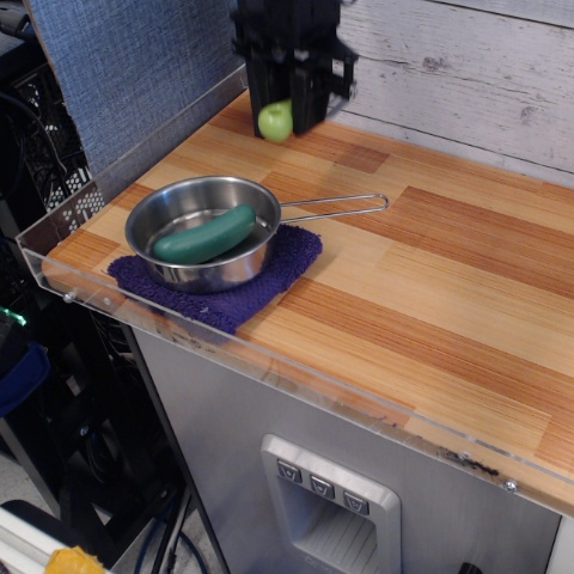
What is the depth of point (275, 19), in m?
0.46
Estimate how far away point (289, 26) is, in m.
0.46
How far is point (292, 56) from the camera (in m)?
0.49
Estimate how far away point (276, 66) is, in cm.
49.3
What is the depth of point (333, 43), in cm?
46.8
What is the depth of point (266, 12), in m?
0.46
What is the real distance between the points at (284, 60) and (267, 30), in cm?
2.3
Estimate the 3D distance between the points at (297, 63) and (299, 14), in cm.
3.7
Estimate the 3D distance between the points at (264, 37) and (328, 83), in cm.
5.1
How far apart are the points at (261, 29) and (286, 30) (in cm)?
2.6
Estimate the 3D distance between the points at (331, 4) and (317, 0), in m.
0.02
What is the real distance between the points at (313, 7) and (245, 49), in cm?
6.6
